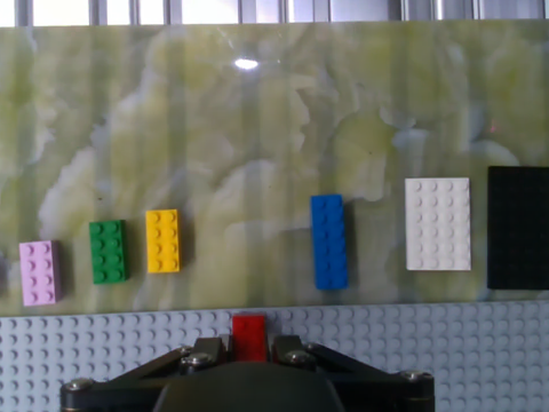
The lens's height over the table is 273 millimetres.
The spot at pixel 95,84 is 0 millimetres above the table.
